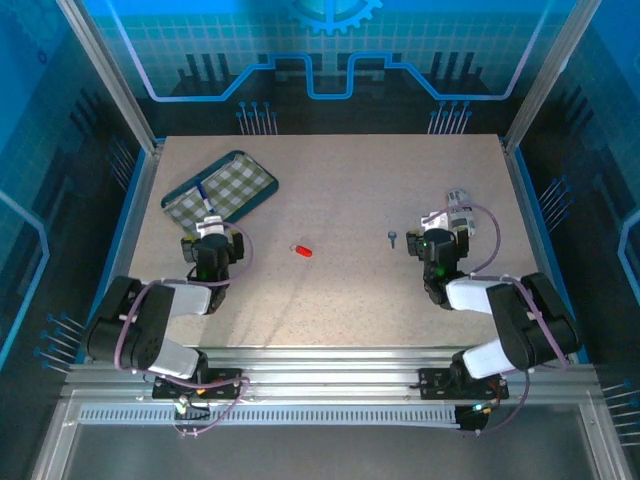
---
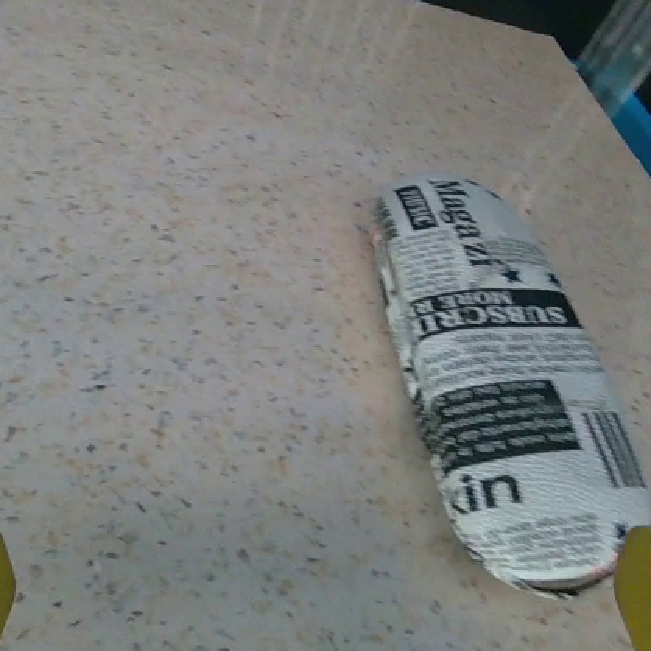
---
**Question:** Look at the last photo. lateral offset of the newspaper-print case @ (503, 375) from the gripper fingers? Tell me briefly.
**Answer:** Looks like 0.059m right.

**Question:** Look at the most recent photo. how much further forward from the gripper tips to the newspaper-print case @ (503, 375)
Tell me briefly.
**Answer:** Estimated 0.091m.

